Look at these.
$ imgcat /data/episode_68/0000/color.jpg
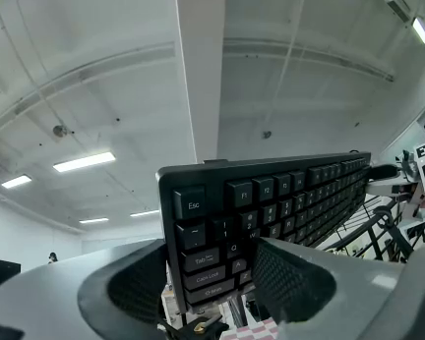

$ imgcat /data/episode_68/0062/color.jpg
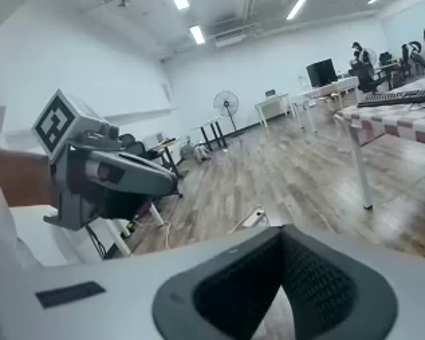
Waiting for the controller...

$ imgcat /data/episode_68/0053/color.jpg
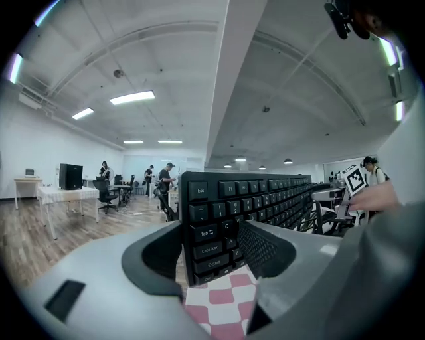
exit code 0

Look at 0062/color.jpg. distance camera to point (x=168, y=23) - 4.21 metres
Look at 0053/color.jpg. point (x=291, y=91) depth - 1.79 metres
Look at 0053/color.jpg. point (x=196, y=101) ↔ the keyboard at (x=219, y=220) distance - 3.67 metres
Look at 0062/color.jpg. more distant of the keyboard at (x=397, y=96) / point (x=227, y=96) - point (x=227, y=96)
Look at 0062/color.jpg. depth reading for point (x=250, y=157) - 3.71 metres
